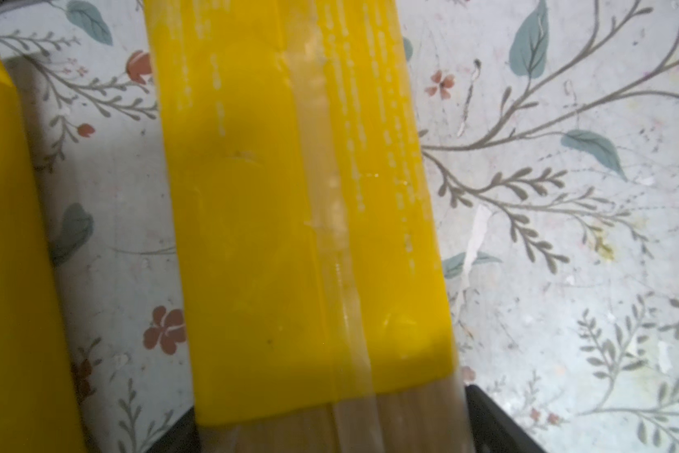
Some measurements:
**Report fingertip-to-end yellow bag at pixel column 18, row 445 range.
1: 17.6 centimetres
2: 9.3 centimetres**
2

